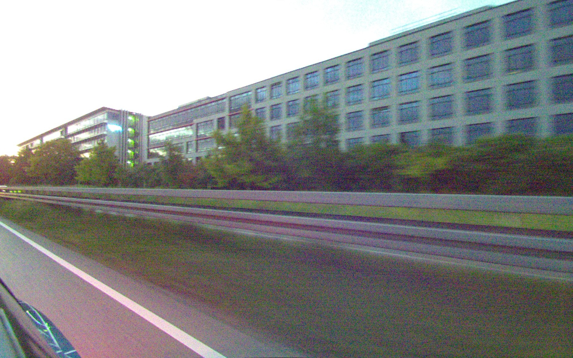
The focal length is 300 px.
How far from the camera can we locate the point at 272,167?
1249 inches

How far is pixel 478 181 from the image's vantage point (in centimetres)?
2245

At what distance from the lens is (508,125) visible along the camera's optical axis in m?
29.1

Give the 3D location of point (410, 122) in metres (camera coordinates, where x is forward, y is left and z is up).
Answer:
(34.70, -14.94, 6.30)

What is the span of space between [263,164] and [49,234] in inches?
914

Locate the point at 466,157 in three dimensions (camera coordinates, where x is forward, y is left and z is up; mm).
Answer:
(23947, -14863, 1647)

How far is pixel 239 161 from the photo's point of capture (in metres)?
37.4

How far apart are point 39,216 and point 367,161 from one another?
76.8 ft

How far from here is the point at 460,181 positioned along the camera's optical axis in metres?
23.1

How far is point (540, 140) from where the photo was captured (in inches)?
883

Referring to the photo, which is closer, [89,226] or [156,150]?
[89,226]

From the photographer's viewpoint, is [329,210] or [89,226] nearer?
[329,210]

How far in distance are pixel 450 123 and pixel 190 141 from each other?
4799 cm

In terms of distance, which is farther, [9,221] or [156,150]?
[156,150]

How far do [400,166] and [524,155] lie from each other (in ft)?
27.0

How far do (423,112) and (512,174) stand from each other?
14108mm

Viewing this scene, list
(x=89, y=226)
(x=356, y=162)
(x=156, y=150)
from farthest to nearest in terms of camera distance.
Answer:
(x=156, y=150) > (x=356, y=162) > (x=89, y=226)

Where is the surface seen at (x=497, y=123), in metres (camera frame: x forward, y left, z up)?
(29.36, -21.25, 5.27)

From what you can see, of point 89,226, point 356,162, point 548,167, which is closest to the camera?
point 89,226

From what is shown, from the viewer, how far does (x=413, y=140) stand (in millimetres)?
39620

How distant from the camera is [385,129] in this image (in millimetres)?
36375

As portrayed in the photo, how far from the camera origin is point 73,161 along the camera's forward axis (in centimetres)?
7364

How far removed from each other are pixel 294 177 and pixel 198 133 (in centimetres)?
3508
